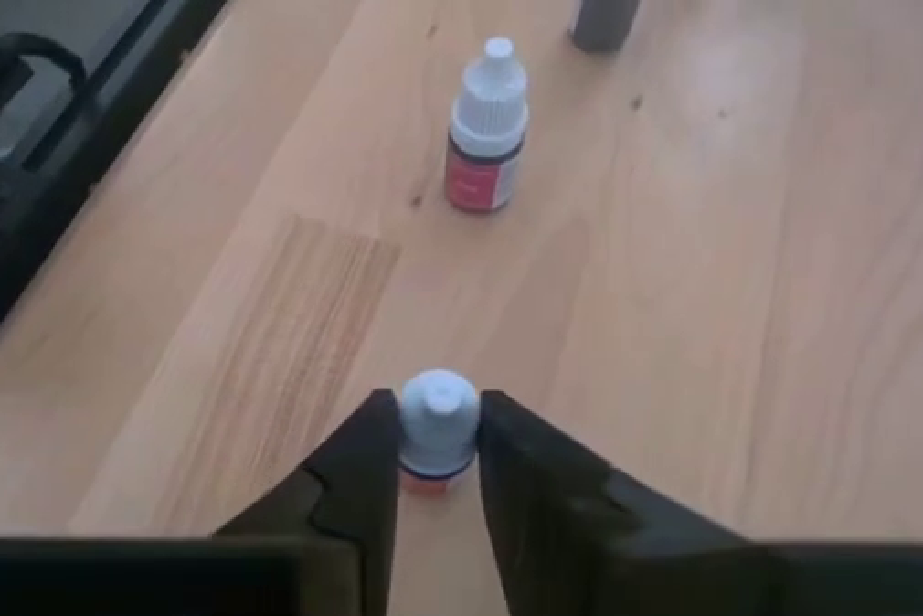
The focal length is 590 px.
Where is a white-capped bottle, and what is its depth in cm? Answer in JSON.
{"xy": [490, 110], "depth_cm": 13.3}
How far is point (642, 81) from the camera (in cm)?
18.1
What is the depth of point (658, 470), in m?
0.133
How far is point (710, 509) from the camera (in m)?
0.129
